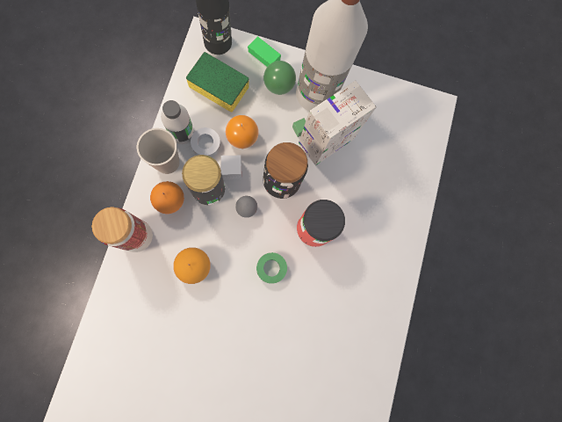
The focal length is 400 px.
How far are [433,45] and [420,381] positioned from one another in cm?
126.7

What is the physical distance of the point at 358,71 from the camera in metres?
0.875

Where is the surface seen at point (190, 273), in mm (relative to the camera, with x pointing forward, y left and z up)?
(713, 161, -111)

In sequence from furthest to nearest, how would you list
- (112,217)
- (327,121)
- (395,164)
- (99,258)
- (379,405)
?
(99,258) > (395,164) > (379,405) > (327,121) > (112,217)

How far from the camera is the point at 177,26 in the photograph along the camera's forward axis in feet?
5.032

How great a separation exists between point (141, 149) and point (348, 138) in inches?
15.37

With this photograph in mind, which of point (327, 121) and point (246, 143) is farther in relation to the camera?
point (246, 143)

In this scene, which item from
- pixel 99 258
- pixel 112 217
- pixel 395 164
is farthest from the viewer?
pixel 99 258

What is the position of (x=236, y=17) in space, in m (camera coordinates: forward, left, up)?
(1.560, 0.172, 0.752)

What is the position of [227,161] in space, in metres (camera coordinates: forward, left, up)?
(0.776, 0.103, 0.096)

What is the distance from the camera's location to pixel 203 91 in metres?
0.816

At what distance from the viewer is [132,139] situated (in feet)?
4.728

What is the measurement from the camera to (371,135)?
0.850 metres

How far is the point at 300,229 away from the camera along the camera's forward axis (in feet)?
2.438

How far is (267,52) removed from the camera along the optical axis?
33.22 inches

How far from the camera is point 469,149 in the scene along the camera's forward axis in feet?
5.024

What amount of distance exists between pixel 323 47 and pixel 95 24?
124.9cm

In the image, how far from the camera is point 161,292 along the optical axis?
761 mm

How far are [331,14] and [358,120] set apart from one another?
18.1 centimetres

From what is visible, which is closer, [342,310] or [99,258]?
[342,310]

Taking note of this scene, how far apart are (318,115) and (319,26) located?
13.7 cm

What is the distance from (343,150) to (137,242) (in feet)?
1.456

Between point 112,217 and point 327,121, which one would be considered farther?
point 327,121
